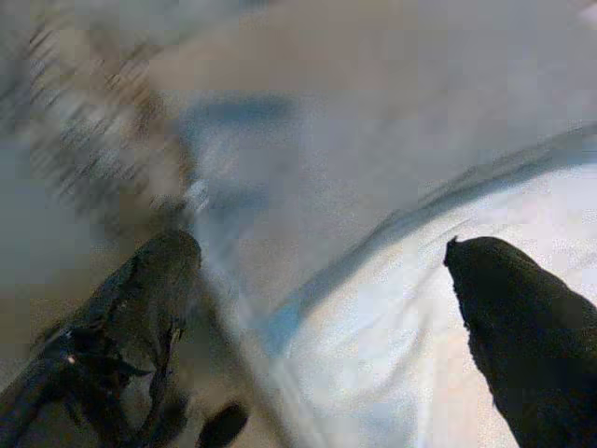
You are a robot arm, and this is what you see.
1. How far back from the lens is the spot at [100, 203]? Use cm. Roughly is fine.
36cm
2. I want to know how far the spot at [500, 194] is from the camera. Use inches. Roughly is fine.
14in
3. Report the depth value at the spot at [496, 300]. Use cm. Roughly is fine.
8cm
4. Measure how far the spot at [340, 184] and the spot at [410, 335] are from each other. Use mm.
127mm
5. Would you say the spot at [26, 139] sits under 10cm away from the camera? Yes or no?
no
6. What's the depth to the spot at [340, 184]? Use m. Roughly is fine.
0.27m
